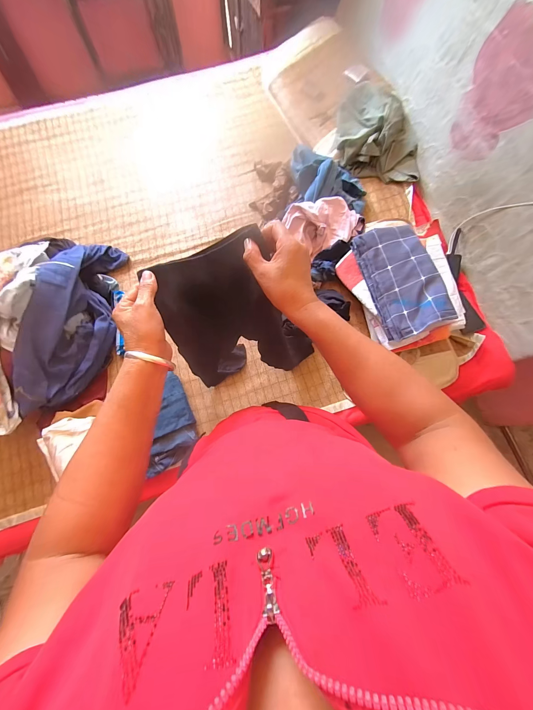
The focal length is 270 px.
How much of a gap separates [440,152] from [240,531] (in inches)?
52.27

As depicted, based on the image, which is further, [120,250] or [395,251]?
[120,250]

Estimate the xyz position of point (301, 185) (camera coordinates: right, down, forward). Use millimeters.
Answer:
(138, -664, 1055)

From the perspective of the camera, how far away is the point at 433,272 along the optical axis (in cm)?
83.3

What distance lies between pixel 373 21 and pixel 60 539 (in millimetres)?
1836

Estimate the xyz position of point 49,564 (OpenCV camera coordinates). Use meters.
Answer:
(-0.194, 0.188, 0.241)

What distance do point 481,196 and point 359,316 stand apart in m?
0.547

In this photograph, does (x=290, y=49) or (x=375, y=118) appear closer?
(x=375, y=118)

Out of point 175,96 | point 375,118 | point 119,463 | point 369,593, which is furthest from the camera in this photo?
point 175,96

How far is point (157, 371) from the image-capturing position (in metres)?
0.339

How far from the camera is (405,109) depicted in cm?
106.0

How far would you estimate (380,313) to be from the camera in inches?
33.29

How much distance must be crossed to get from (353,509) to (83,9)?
2334mm

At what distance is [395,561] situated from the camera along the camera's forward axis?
0.491ft

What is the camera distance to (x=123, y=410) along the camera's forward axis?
30.7cm

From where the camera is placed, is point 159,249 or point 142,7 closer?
point 159,249

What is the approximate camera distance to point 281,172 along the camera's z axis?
106.5 cm

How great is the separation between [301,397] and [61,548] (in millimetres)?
776

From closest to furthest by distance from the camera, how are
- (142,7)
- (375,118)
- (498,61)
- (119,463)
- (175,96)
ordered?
(119,463), (498,61), (375,118), (175,96), (142,7)

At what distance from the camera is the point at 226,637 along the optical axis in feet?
0.444

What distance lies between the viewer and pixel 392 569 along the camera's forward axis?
0.483 ft

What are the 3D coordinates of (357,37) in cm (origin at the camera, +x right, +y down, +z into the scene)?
(39.1, -136.8, 115.8)

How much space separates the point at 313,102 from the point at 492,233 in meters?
0.970
